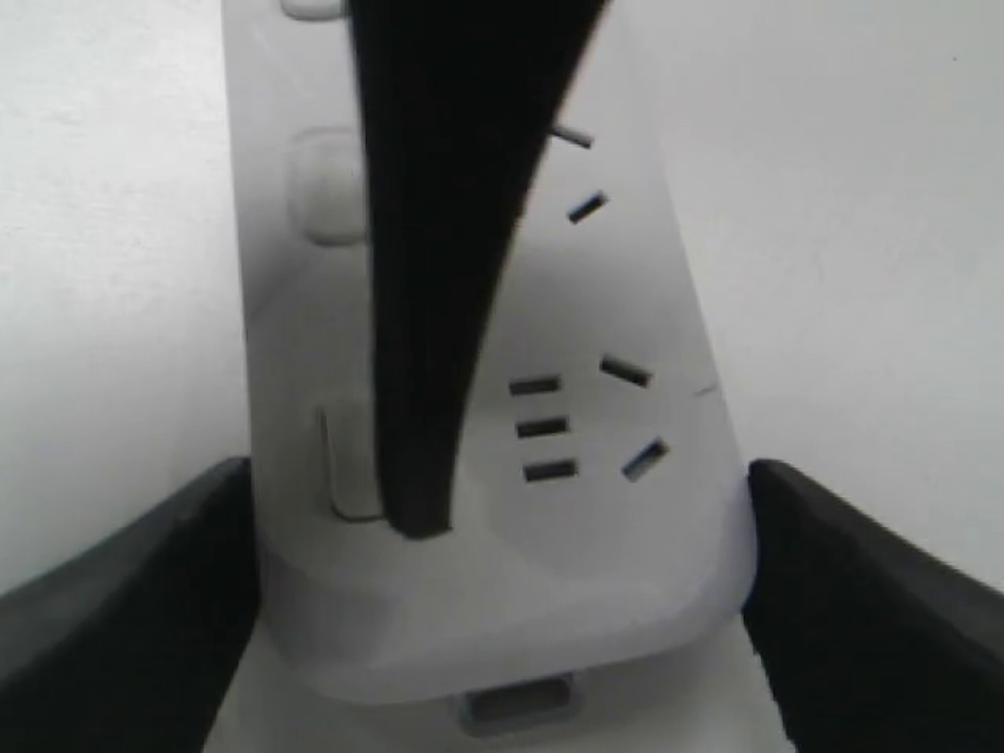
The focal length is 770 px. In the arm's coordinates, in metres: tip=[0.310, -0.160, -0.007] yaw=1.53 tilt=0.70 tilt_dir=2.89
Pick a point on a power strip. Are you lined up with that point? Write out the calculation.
Power strip: at (628, 534)
Where the gripper would land if it went straight down: (509, 547)
Error right in the image ≈ 0.012 m
Error up in the image ≈ 0.000 m
Image right, in the arm's axes = (cos(yaw), sin(yaw)) = (cos(1.53), sin(1.53)) = (0.041, 0.999)
Image up, in the arm's axes = (-sin(yaw), cos(yaw)) = (-0.999, 0.041)
Move = error right * image right + error up * image up = 0.012 * (0.041, 0.999) + 0.000 * (-0.999, 0.041) = (0.000, 0.012) m
Target = tip + move = (0.310, -0.160) + (0.000, 0.012) = (0.310, -0.148) m
Length of the move = sqrt(0.000^2 + 0.012^2) = 0.012 m
Lined up (within 0.02 m)? 0.012 < 0.02, so yes
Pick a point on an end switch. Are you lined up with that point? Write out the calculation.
End switch: at (342, 463)
Where the gripper would land if it went straight down: (509, 547)
Error right in the image ≈ -0.025 m
Error up in the image ≈ 0.009 m
Image right, in the arm's axes = (cos(yaw), sin(yaw)) = (cos(1.53), sin(1.53)) = (0.041, 0.999)
Image up, in the arm's axes = (-sin(yaw), cos(yaw)) = (-0.999, 0.041)
Move = error right * image right + error up * image up = -0.025 * (0.041, 0.999) + 0.009 * (-0.999, 0.041) = (-0.010, -0.025) m
Target = tip + move = (0.310, -0.160) + (-0.010, -0.025) = (0.300, -0.185) m
Length of the move = sqrt((-0.010)^2 + (-0.025)^2) = 0.027 m
Lined up (within 0.02 m)? 0.027 >= 0.02, so no
